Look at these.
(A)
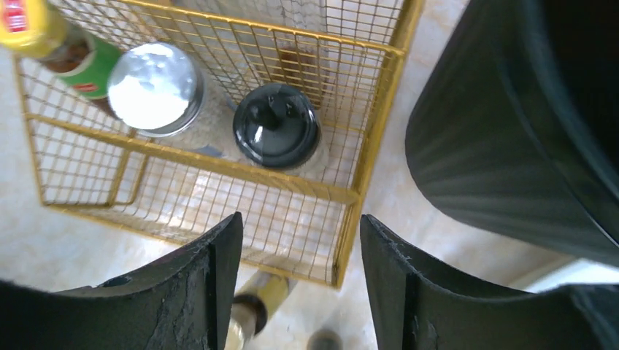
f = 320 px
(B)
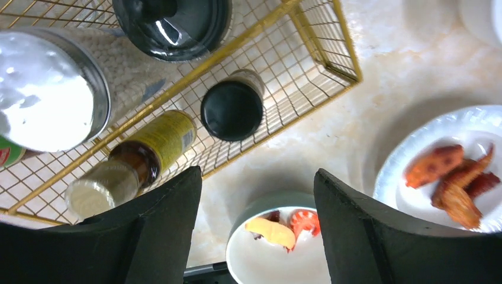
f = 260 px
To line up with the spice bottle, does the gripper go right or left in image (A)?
left

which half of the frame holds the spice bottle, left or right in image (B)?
left

